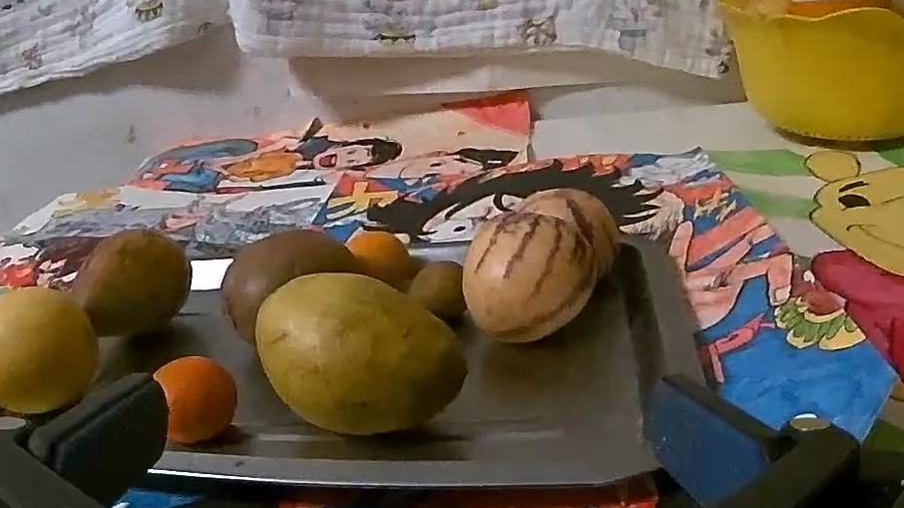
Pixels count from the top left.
Operator: From the camera's point of view, which is nearer: the yellow-green fruit at <357, 357> or the striped melon at <529, 267>?
Robot: The yellow-green fruit.
Operator: How wide do my fingers need to spread to hold the yellow-green fruit at <357, 357>?
Robot: 0.068 meters.
Operator: distance from the tray at <551, 411> to the striped melon at <529, 267>?
Robot: 0.057 meters.
Operator: which one closer to camera, the yellow bowl or the tray?
Robot: The tray.
Operator: How wide is the striped melon at <529, 267> where the fingers would close on it?
Robot: 0.053 meters.
